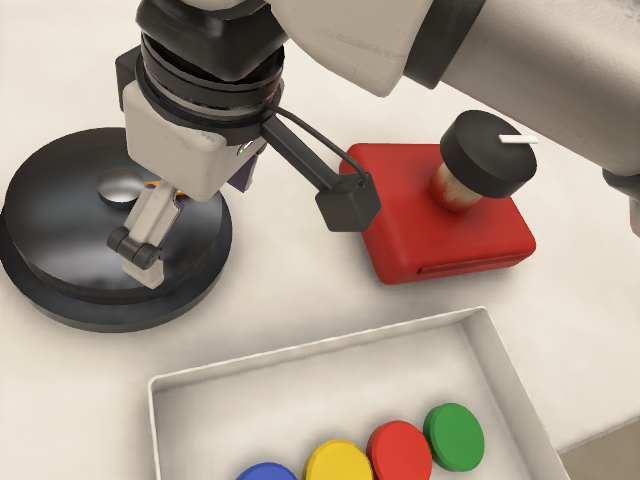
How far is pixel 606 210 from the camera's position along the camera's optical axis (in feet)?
2.299

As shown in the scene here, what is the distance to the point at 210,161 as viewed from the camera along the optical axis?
195 millimetres

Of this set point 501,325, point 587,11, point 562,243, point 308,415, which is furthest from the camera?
point 562,243

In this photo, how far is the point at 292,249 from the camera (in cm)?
46.1

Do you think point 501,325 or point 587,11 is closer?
point 587,11

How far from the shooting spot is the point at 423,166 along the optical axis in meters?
0.512

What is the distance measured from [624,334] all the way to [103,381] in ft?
2.083

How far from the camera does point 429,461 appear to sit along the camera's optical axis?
370 mm

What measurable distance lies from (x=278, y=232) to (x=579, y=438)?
1.342 feet

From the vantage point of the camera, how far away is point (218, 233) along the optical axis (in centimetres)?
41.0

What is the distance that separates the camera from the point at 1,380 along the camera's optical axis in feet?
1.040

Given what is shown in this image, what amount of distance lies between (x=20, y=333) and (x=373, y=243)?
1.110ft

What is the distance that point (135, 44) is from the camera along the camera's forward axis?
0.545 meters

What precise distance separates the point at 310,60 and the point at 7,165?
43.5cm

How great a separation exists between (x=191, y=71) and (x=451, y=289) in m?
0.416

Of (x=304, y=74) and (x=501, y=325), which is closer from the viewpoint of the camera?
(x=501, y=325)

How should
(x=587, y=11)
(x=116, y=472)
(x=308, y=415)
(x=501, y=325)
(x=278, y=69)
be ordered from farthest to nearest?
(x=501, y=325) > (x=308, y=415) > (x=116, y=472) > (x=278, y=69) > (x=587, y=11)

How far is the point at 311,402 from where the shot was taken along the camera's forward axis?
380mm

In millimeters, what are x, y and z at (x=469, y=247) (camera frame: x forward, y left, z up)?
(467, -170, -9)

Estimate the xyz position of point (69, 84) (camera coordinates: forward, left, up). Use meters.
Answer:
(0.478, 0.291, 0.181)

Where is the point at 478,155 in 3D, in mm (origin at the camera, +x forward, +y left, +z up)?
(405, -156, 83)

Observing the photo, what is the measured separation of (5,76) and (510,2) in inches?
21.31
